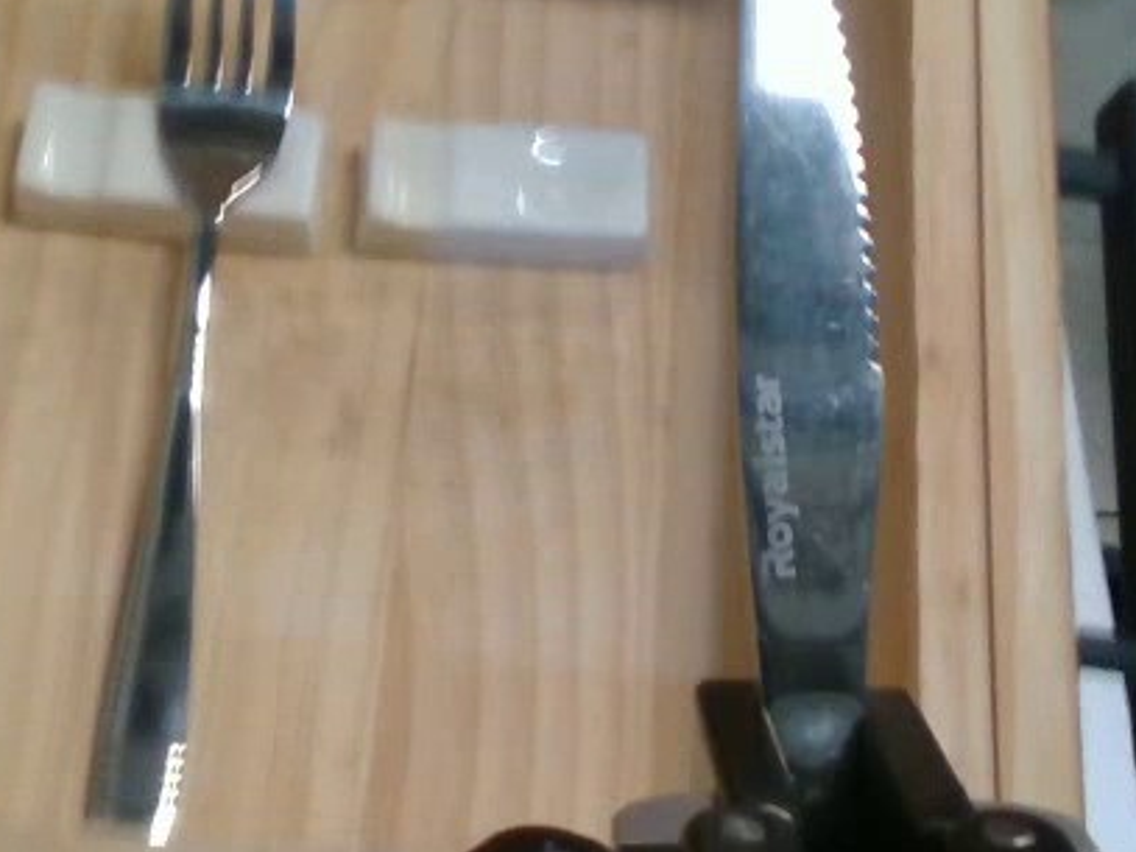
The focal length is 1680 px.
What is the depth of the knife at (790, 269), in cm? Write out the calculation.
Real size ~ 1.4 cm
Opposite edges: (737, 271), (871, 268)
Size in the image = sqrt((871 - 737)**2 + (271 - 268)**2) = 134 px
Distance = focal length * real size / size in the image = 1680 * 1.4 / 134 = 17.6 cm
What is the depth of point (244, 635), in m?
0.40
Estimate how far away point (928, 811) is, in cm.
14.9
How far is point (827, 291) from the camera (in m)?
0.18
